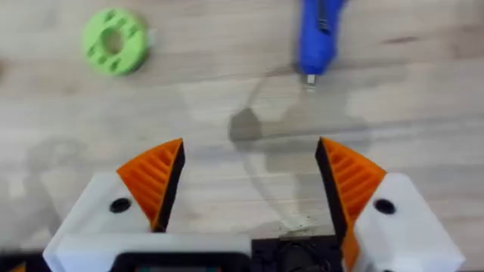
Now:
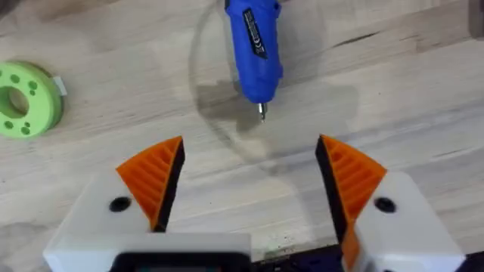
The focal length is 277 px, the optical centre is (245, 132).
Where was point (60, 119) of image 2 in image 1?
[142, 64]
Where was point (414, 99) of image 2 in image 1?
[448, 101]
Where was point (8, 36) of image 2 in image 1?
out of view
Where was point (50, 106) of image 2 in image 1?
[139, 51]
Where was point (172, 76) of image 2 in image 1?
[241, 45]
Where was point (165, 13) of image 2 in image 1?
out of view
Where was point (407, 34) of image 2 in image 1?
[448, 43]
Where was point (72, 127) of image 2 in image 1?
[149, 73]
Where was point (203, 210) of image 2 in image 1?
[239, 172]
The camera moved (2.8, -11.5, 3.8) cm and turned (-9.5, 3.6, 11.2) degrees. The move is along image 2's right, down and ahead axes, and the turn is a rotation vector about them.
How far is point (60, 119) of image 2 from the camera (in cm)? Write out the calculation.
Match in image 1: (142, 64)
Lens distortion: small
With the camera's turn undone = (142, 64) rotated by (9.5, -3.6, -11.2) degrees = (99, 36)
Shift in y = 36 - 119 = -83 px
Pixels from centre = 36 - 132 = -96 px
Depth = (focal length * move down - pixels from centre * move ahead) / shift = (277 * (-11.5) - (-96) * 3.8) / (-83) = (-3185.5 - (-364.8)) / (-83) = -2820.7 / (-83) = 34.0 cm
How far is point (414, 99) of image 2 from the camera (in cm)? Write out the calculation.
Match in image 1: (448, 101)
Lens distortion: small
With the camera's turn undone = (448, 101) rotated by (9.5, -3.6, -11.2) degrees = (416, 18)
Shift in y = 18 - 99 = -81 px
Pixels from centre = 18 - 132 = -114 px
Depth = (focal length * move down - pixels from centre * move ahead) / shift = (277 * (-11.5) - (-114) * 3.8) / (-81) = (-3185.5 - (-433.2)) / (-81) = -2752.3 / (-81) = 34.0 cm
